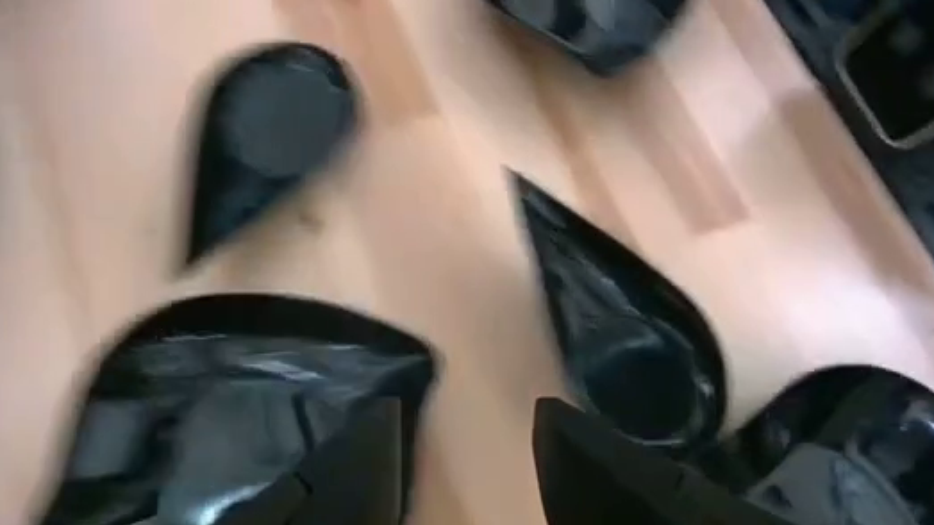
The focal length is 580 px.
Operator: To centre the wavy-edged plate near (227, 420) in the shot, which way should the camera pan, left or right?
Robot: Left
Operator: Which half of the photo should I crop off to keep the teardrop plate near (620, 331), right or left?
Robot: Left
